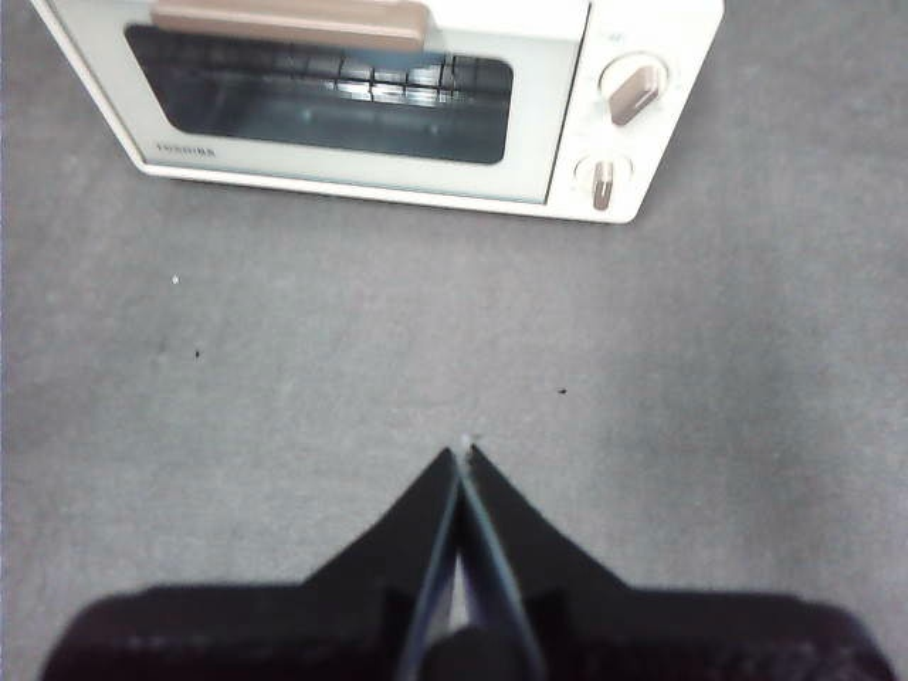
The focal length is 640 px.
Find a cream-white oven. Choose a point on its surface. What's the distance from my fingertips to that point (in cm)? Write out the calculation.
Where the fingertips would meet: pixel (464, 461), depth ~ 13.4 cm
Cream-white oven: pixel (528, 107), depth ~ 37.8 cm
Ahead = object depth - fingertip depth = 37.8 - 13.4 = 24.4 cm
Right of the fingertips ~ 3.7 cm
Down from the fingertips ~ -16.2 cm
Straight-line distance = sqrt(ahead**2 + right**2 + down**2) = sqrt(24.4**2 + 3.7**2 + (-16.2)**2) = 29.5 cm
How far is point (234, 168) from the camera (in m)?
0.453
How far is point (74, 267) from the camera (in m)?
0.454
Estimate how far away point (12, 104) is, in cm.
51.9
